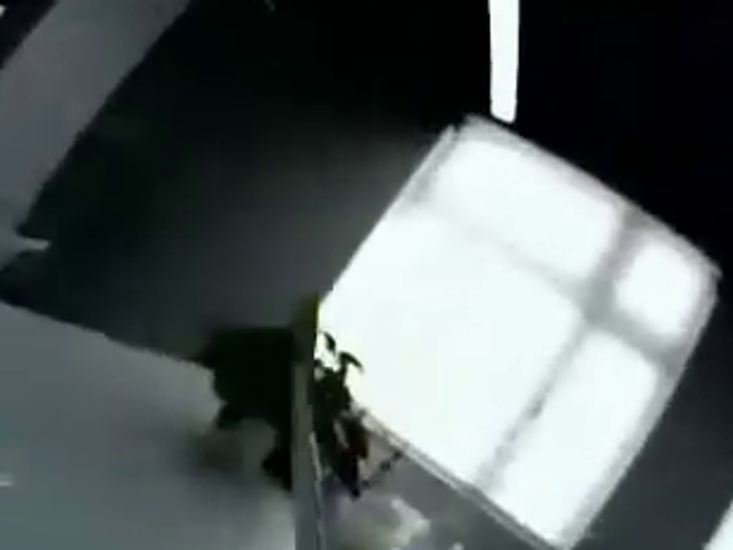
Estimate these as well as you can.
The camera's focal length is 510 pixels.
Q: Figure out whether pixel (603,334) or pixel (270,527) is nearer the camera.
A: pixel (270,527)
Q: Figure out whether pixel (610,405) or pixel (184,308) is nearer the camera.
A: pixel (610,405)
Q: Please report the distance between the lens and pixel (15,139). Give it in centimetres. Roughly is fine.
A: around 205 cm
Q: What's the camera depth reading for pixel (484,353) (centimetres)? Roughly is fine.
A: around 233 cm
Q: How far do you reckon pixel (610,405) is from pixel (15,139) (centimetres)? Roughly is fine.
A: around 319 cm
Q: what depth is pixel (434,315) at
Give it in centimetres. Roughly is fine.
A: around 242 cm
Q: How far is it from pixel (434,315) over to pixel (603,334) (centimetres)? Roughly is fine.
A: around 85 cm
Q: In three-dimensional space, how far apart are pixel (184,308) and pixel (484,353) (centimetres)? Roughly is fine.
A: around 156 cm
